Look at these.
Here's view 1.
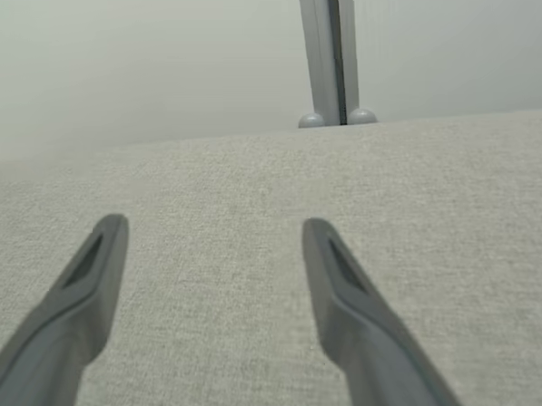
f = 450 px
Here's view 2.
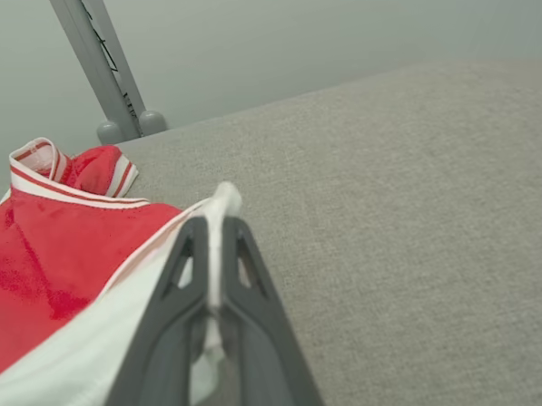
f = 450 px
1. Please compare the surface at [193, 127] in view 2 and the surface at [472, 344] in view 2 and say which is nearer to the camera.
surface at [472, 344] in view 2
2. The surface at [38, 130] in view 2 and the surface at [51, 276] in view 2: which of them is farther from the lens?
surface at [38, 130] in view 2
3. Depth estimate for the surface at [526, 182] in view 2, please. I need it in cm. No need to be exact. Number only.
28
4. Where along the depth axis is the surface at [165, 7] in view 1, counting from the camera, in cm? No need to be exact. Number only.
62
